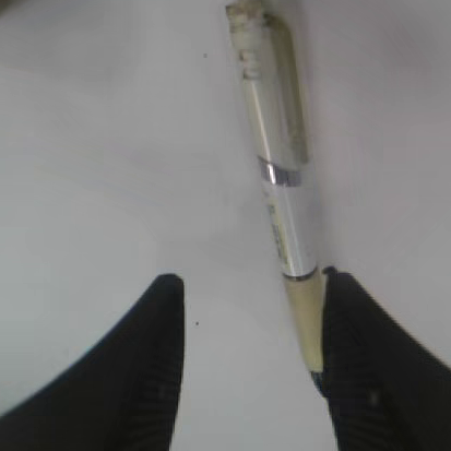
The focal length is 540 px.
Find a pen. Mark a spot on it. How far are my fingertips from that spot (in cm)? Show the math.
Where the fingertips would meet: at (254, 312), depth ≈ 12.0 cm
Pen: at (261, 36), depth ≈ 14.3 cm
Ahead = object depth - fingertip depth = 14.3 - 12.0 = 2.3 cm
Right of the fingertips ≈ 0.2 cm
Down from the fingertips ≈ -6.7 cm
Straight-line distance = sqrt(ahead^2 + right^2 + down^2) = sqrt(2.3^2 + 0.2^2 + (-6.7)^2) = 7.1 cm
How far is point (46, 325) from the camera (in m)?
0.20
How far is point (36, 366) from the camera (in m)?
0.21
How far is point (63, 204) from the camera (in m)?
0.18
